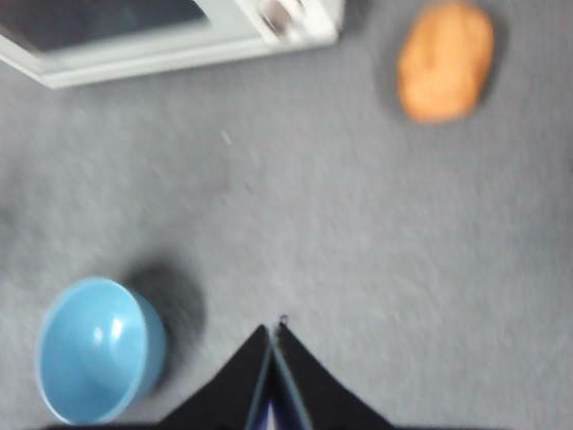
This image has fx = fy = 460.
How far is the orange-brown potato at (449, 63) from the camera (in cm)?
32.0
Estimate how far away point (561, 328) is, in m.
0.29
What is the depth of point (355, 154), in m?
0.38
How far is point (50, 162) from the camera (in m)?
0.55
